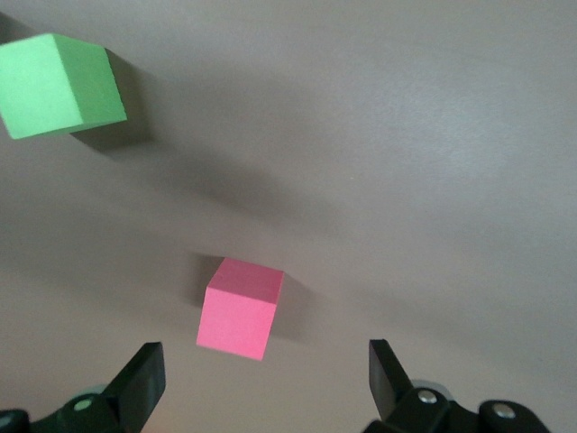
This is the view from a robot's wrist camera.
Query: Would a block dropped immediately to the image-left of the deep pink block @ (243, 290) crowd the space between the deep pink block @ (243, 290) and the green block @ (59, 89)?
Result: Yes
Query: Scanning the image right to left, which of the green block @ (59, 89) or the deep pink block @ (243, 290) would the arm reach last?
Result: The green block
